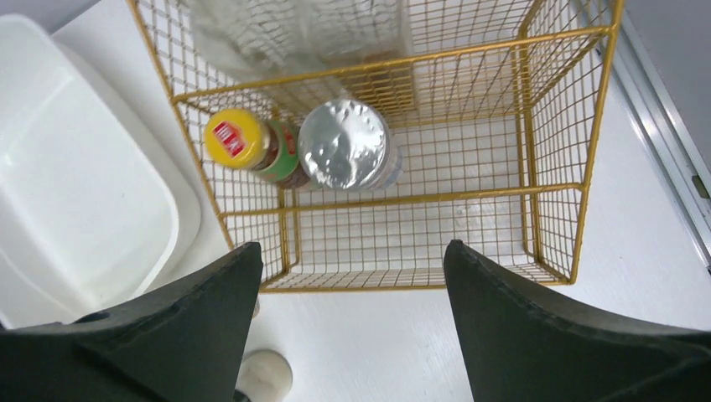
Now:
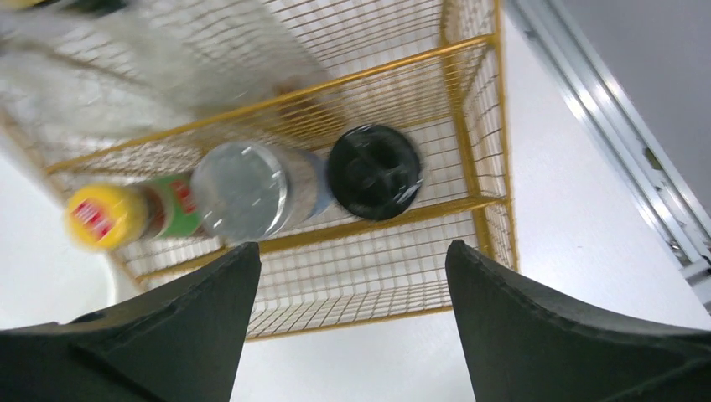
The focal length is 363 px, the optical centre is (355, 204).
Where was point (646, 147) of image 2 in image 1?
[695, 175]
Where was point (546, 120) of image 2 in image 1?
[605, 133]
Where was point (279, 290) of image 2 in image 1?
[323, 259]
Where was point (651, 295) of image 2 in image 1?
[685, 314]
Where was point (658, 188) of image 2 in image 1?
[704, 215]
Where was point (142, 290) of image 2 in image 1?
[222, 226]
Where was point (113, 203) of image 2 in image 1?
[250, 127]
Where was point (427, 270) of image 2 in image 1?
hidden
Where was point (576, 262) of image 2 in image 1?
[615, 272]
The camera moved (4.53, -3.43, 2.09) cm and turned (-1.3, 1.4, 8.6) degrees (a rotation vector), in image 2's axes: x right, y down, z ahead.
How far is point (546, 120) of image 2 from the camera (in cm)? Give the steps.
In image 1: (605, 133)
Lens distortion: small
Without the rotation = (605, 133) rotated by (1.3, -1.4, -8.6) degrees = (580, 90)
Shift in x = 580 - 546 = 34 px
Pixels from centre = 580 - 355 = 225 px
Depth = (focal length × move right - pixels from centre × move ahead) / shift = (363 × 4.53 - 225 × 2.09) / 34 = (1644.39 - 470.25) / 34 = 1174.14 / 34 = 34.5 cm
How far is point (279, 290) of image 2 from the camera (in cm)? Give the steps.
In image 1: (323, 259)
Lens distortion: small
Without the rotation = (323, 259) rotated by (1.3, -1.4, -8.6) degrees = (322, 256)
Shift in x = 322 - 279 = 43 px
Pixels from centre = 322 - 355 = -33 px
Depth = (focal length × move right - pixels from centre × move ahead) / shift = (363 × 4.53 - (-33) × 2.09) / 43 = (1644.39 - (-68.97)) / 43 = 1713.36 / 43 = 39.8 cm
